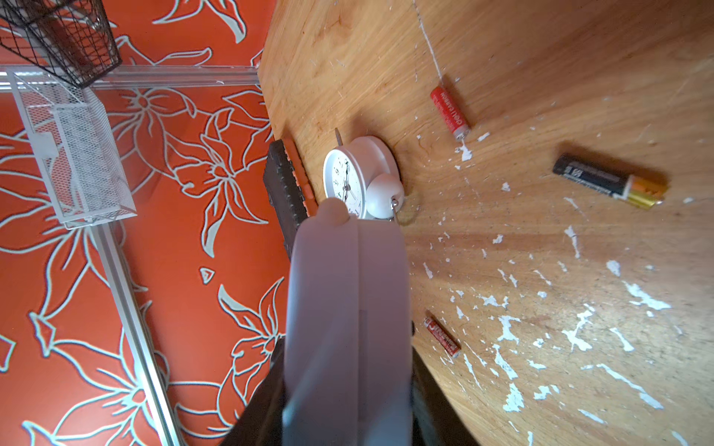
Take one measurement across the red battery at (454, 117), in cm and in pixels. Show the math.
Real size ≈ 4.9 cm
Opposite edges: (436, 87), (465, 136)
Apparent size = sqrt((465 - 436)^2 + (136 - 87)^2) = 57 px
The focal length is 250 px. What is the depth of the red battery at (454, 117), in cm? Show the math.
Depth = focal length * real size / apparent size = 250 * 4.9 / 57 = 21.5 cm
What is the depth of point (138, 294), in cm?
58.8
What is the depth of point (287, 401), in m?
0.075
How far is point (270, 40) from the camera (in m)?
0.555
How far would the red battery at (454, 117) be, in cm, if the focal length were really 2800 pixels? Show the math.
Depth = focal length * real size / apparent size = 2800 * 4.9 / 57 = 240.7 cm
